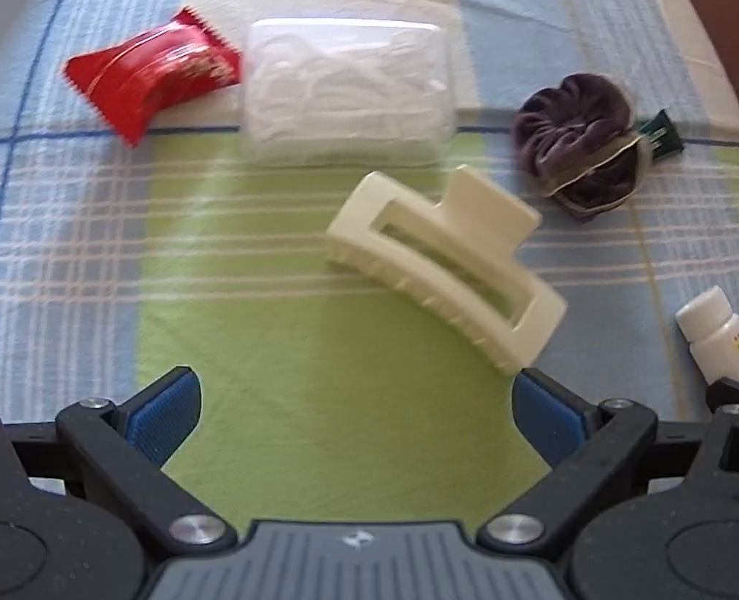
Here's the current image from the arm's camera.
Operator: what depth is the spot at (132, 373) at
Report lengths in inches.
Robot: Roughly 7.3 inches.
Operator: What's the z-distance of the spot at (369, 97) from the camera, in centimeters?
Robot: Roughly 20.1 centimeters.
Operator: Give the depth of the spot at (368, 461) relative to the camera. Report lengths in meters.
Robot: Roughly 0.188 meters.
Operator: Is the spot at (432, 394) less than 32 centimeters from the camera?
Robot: Yes.
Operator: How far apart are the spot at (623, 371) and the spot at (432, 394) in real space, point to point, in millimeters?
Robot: Roughly 84 millimeters.
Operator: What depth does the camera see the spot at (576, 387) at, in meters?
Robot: Roughly 0.205 meters.
